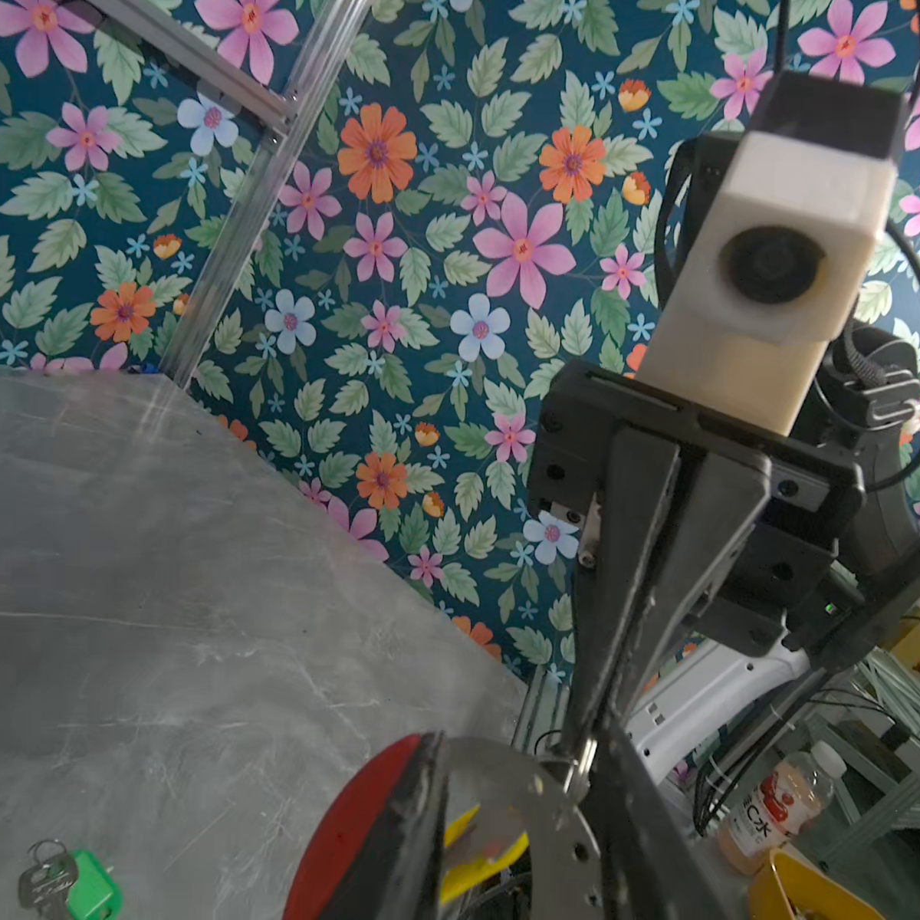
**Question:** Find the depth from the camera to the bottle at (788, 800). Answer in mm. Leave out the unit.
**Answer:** 670

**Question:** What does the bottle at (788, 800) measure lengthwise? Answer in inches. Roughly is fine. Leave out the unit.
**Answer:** 8

